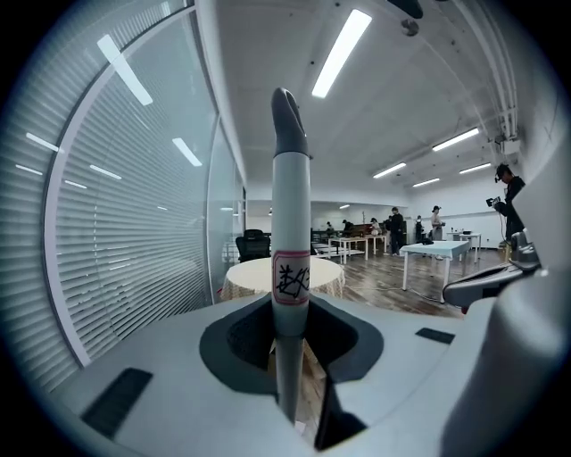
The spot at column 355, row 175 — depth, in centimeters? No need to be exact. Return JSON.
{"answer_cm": 485}
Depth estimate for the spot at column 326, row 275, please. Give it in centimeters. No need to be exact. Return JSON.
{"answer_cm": 93}
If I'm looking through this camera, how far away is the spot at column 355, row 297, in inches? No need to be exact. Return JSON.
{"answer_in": 73}
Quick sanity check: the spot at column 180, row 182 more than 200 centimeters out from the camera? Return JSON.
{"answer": false}
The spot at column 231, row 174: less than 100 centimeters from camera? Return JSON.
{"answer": false}
